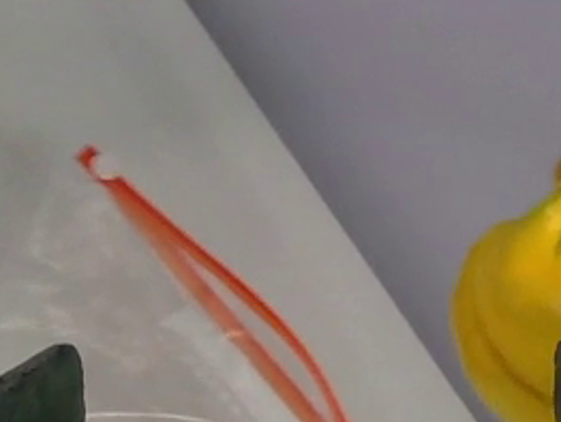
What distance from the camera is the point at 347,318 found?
71.3 centimetres

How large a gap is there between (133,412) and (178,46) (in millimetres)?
400

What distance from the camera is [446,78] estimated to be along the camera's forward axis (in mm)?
786

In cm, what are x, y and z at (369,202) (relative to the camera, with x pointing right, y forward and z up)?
(9.1, 84.5, 0.8)

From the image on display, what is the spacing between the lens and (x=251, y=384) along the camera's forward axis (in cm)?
43.2

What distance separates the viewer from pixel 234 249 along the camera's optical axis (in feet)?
2.142

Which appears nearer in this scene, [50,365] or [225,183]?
[50,365]

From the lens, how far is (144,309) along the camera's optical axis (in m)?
0.544

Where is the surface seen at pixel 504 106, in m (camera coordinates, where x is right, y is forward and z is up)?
(0.206, 0.764, 0.096)

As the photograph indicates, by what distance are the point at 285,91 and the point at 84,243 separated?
0.381 m

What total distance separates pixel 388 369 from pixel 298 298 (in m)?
0.107

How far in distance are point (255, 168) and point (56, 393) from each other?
0.622 m

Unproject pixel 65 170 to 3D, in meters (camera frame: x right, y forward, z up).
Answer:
(-0.144, 0.571, 0.027)

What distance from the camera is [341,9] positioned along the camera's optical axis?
2.712 ft

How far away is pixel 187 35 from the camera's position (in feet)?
2.638

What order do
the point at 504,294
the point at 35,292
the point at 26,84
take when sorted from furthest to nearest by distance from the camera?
the point at 26,84 > the point at 35,292 > the point at 504,294

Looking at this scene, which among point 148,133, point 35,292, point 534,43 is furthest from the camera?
point 534,43

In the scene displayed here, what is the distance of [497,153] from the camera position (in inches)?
30.45

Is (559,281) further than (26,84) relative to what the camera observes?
No

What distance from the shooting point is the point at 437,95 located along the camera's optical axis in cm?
79.3

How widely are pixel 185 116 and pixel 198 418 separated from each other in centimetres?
29.1

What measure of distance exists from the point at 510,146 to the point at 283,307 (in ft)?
0.901
